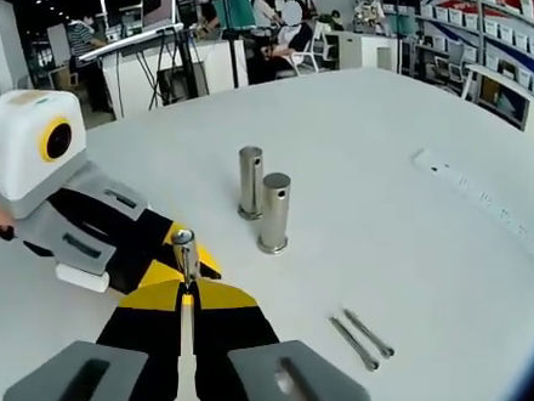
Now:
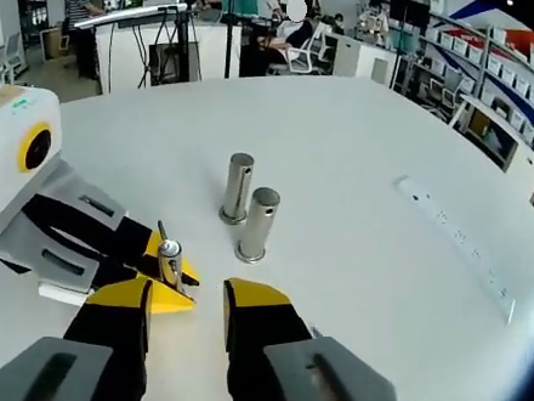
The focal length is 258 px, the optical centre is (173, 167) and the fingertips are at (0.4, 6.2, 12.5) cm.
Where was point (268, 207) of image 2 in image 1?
[280, 189]
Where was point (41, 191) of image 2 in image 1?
[67, 185]
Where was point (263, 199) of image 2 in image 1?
[274, 183]
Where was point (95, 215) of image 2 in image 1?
[117, 206]
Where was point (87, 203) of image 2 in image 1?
[111, 196]
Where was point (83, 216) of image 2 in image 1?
[106, 208]
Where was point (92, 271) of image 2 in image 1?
[108, 255]
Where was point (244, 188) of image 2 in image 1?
[257, 181]
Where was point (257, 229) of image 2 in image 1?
[274, 217]
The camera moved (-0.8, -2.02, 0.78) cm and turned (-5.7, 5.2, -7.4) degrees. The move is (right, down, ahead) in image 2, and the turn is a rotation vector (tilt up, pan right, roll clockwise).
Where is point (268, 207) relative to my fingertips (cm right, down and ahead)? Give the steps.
In image 1: (280, 189)
Lens distortion: small
With the camera's turn undone = (280, 189) rotated by (5.7, -5.2, 7.4) degrees = (251, 175)
Parallax in y = 175 - 207 = -32 px
Pixels from centre = 175 - 167 = 8 px
Depth = (focal length * move down - pixels from centre * move ahead) / parallax = (258 * (-2.02) - 8 * 0.78) / (-32) = (-521.16 - 6.24) / (-32) = -527.4 / (-32) = 16.5 cm
Right of the camera: about 6.5 cm
Down from the camera: about 2.7 cm
From the fingertips = (right, down, depth) - fingertips = (6.5, 2.7, 16.5) - (0.4, 6.2, 12.5) = (6.1, -3.5, 4.0) cm
If I closed now, would that point be between the fingertips? no
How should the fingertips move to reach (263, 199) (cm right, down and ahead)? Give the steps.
In image 1: (274, 183)
Lens distortion: small
With the camera's turn undone = (274, 183) rotated by (5.7, -5.2, 7.4) degrees = (246, 168)
Parallax in y = 168 - 199 = -31 px
Pixels from centre = 168 - 167 = 1 px
Depth = (focal length * move down - pixels from centre * move ahead) / parallax = (258 * (-2.02) - 1 * 0.78) / (-31) = (-521.16 - 0.78) / (-31) = -521.94 / (-31) = 16.8 cm
Right of the camera: about 6.2 cm
Down from the camera: about 2.2 cm
From the fingertips = (right, down, depth) - fingertips = (6.2, 2.2, 16.8) - (0.4, 6.2, 12.5) = (5.8, -4.0, 4.3) cm
If I closed now, would that point be between the fingertips? no
